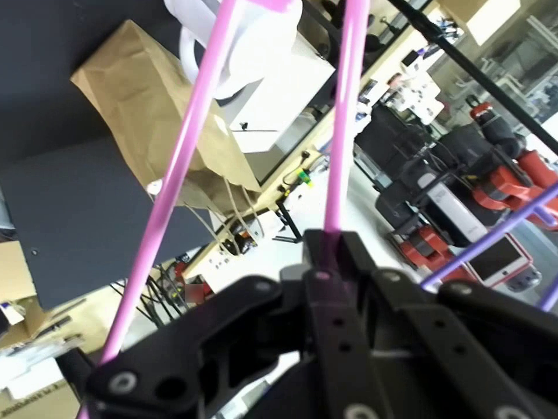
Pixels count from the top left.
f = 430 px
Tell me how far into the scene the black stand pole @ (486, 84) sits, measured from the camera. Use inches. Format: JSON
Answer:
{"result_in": 32.9}
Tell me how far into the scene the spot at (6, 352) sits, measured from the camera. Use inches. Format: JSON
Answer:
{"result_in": 128.7}
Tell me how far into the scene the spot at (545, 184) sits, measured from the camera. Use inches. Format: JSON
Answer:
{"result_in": 85.1}
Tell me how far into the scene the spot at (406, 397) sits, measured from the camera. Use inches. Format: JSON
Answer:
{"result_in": 3.4}
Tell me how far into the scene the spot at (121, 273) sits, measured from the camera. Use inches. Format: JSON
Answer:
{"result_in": 34.3}
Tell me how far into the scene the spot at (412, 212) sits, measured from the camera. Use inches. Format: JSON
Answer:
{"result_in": 96.3}
